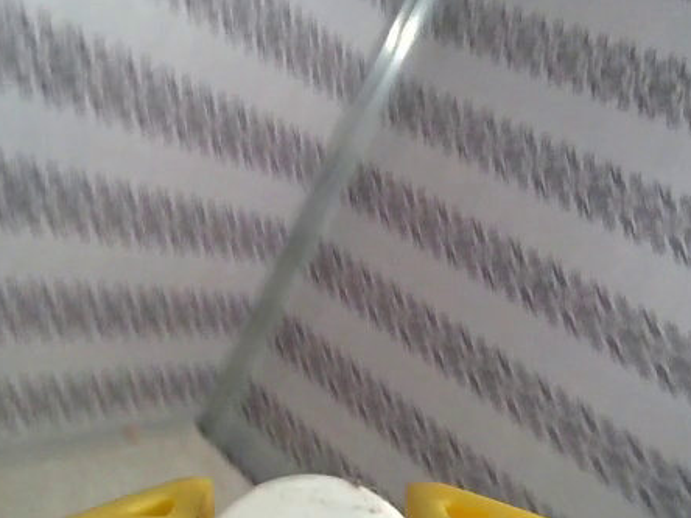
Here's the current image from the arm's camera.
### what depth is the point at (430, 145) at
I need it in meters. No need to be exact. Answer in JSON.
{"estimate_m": 0.89}

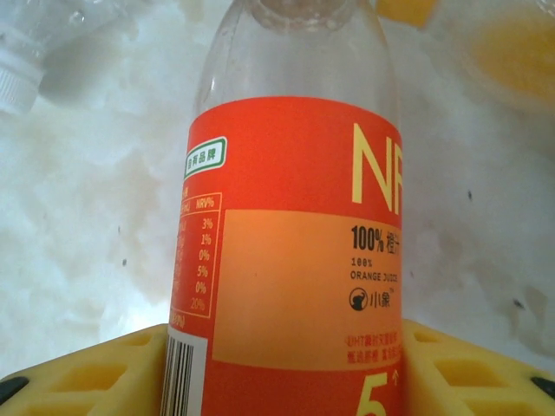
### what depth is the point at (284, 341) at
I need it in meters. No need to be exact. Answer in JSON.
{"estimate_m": 0.06}

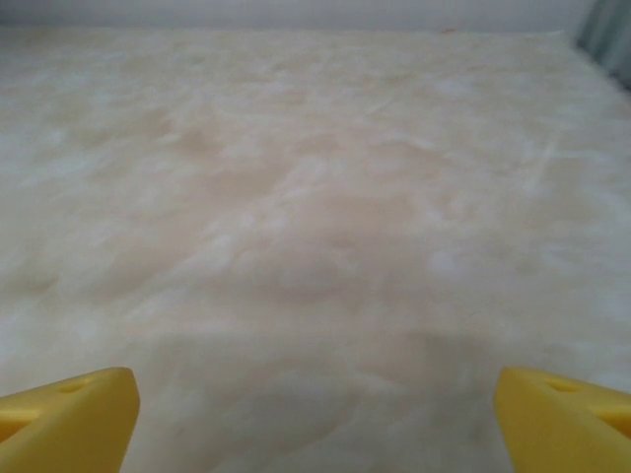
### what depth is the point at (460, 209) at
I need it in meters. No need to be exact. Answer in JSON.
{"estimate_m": 0.22}

